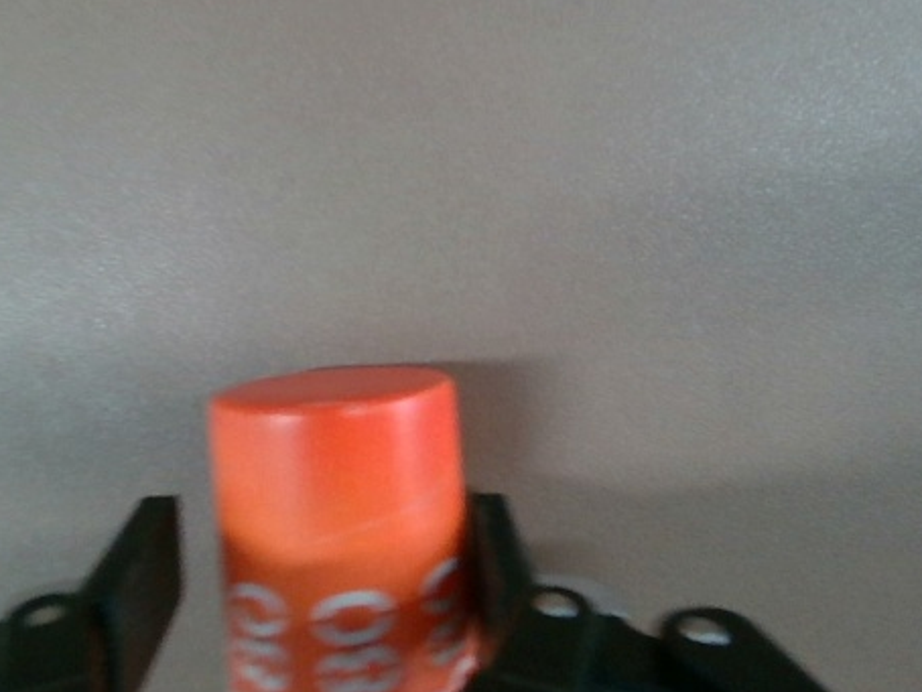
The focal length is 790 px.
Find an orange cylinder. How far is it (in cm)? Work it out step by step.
Location: (338, 461)
Endpoints: (225, 552), (464, 535)
Size in pixels = √((464 - 225)² + (552 - 535)²) = 240 px
Physical size ≈ 4.2 cm
Depth = focal length · physical size / size in pixels = 790 · 4.2 / 240 = 13.8 cm
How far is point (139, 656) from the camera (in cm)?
13.1
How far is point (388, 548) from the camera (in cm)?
12.7
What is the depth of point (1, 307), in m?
0.186
